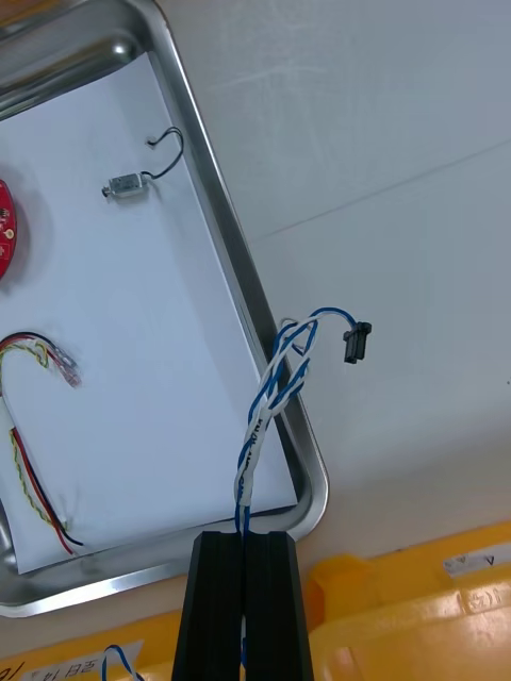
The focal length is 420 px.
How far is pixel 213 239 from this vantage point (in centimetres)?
26.6

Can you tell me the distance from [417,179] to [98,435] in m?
0.267

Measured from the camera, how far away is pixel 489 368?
0.264m

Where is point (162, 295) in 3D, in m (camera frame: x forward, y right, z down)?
(0.275, -0.055, -0.029)

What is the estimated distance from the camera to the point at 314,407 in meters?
0.277

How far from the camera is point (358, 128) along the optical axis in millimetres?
256

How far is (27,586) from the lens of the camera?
29.1 cm

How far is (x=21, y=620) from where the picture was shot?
12.44 inches

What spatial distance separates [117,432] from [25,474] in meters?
0.078

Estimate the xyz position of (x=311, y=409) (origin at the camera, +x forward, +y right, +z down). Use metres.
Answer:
(0.278, 0.043, 0.046)

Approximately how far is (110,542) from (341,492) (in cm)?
16.5

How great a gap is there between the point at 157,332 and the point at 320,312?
107 millimetres

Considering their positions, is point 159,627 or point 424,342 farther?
point 159,627

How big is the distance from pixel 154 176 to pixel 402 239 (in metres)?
0.161

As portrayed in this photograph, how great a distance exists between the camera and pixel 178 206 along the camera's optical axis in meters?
0.268

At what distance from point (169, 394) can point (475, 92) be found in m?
0.265

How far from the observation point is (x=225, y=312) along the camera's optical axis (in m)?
0.272

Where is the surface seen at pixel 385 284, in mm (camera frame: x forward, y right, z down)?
(265, 88, -35)

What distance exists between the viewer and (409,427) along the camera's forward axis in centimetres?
27.3

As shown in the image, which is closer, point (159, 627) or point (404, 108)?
point (404, 108)

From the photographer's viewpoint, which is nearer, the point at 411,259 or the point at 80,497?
the point at 411,259
